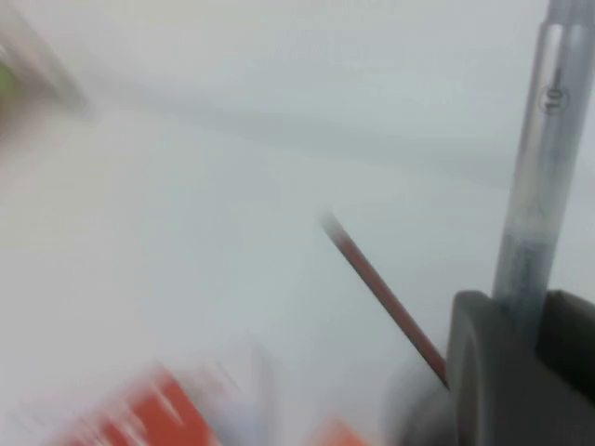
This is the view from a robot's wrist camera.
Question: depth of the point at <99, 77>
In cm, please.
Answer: about 92.8 centimeters

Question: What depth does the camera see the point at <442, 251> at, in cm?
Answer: about 52.2 centimeters

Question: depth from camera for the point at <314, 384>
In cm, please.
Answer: about 42.8 centimeters

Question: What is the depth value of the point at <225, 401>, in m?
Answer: about 0.430 meters

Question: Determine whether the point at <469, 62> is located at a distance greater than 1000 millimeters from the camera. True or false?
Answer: false

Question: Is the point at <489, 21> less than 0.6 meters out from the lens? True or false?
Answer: true

